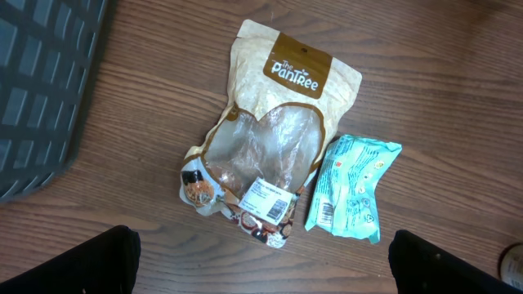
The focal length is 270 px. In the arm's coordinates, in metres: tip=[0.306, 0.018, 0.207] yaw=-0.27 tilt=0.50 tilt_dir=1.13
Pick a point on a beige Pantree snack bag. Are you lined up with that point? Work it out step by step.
Beige Pantree snack bag: at (248, 171)
Where the gripper would land: (244, 186)
Offset right in the image ≈ 0.004 m
Offset up in the image ≈ 0.016 m
Image right, in the arm's axes = (cos(yaw), sin(yaw)) = (cos(-0.27), sin(-0.27)) = (0.964, -0.267)
Image up, in the arm's axes = (-sin(yaw), cos(yaw)) = (0.267, 0.964)
Move = offset right × image right + offset up × image up = 0.004 × (0.964, -0.267) + 0.016 × (0.267, 0.964) = (0.008, 0.014) m
Goal = tip + move = (0.306, 0.018) + (0.008, 0.014) = (0.314, 0.032) m
Distance to move = √(0.008² + 0.014²) = 0.016 m
Lined up (within 0.02 m)? 0.016 < 0.02, so yes
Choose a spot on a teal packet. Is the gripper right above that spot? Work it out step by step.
Teal packet: at (360, 158)
Where the gripper would land: (244, 186)
Offset right in the image ≈ 0.124 m
Offset up in the image ≈ 0.031 m
Image right, in the arm's axes = (cos(yaw), sin(yaw)) = (cos(-0.27), sin(-0.27)) = (0.964, -0.267)
Image up, in the arm's axes = (-sin(yaw), cos(yaw)) = (0.267, 0.964)
Move = offset right × image right + offset up × image up = 0.124 × (0.964, -0.267) + 0.031 × (0.267, 0.964) = (0.128, -0.003) m
Goal = tip + move = (0.306, 0.018) + (0.128, -0.003) = (0.434, 0.015) m
Distance to move = √(0.128² + (-0.003)²) = 0.128 m
Lined up (within 0.02 m)? 0.128 ≥ 0.02, so no
